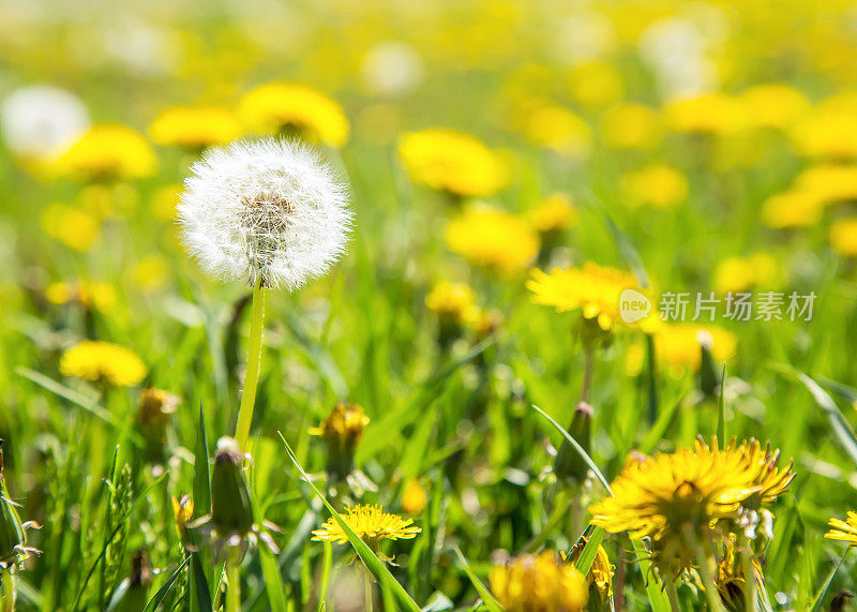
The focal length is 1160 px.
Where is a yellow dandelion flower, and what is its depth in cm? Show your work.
Location: (677, 501)
Opposite edges: (594, 524), (758, 468)
Apparent size = sqrt((758 - 594)**2 + (524 - 468)**2) = 173 px
Actual size ~ 4.0 cm
Depth = focal length * actual size / apparent size = 1160 * 4.0 / 173 = 26.8 cm
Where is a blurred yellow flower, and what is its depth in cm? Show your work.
Location: (584, 292)
Opposite edges: (527, 284), (641, 290)
Apparent size = sqrt((641 - 527)**2 + (290 - 284)**2) = 114 px
Actual size ~ 3.7 cm
Depth = focal length * actual size / apparent size = 1160 * 3.7 / 114 = 37.6 cm
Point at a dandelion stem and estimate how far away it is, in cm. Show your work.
Location: (252, 368)
Opposite edges: (241, 449), (260, 284)
Apparent size = sqrt((260 - 241)**2 + (449 - 284)**2) = 166 px
Actual size ~ 4.1 cm
Depth = focal length * actual size / apparent size = 1160 * 4.1 / 166 = 28.7 cm
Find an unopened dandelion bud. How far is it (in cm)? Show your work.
Location: (230, 490)
Opposite edges: (226, 437), (234, 533)
Apparent size = sqrt((234 - 226)**2 + (533 - 437)**2) = 96 px
Actual size ~ 2.3 cm
Depth = focal length * actual size / apparent size = 1160 * 2.3 / 96 = 27.8 cm
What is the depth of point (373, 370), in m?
0.452
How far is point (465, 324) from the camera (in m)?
0.476
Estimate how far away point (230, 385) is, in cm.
43.5
